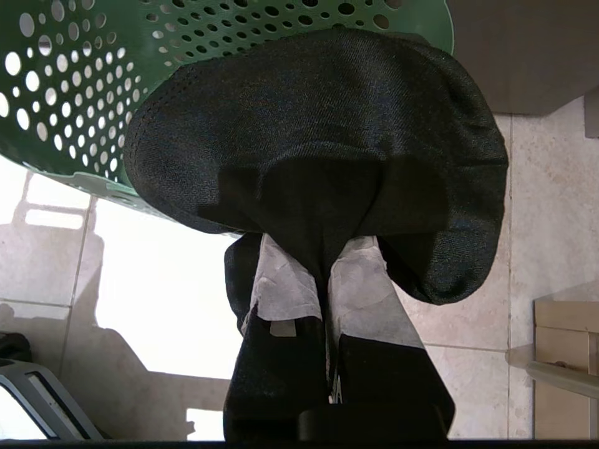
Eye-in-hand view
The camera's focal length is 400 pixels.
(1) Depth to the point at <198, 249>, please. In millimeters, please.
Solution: 601 mm
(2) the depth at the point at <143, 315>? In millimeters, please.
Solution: 574 mm
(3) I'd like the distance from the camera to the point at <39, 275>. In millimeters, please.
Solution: 566 mm
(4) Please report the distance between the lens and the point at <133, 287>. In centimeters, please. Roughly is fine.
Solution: 58 cm
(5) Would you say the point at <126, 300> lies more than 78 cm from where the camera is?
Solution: no
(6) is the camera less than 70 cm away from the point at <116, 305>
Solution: yes
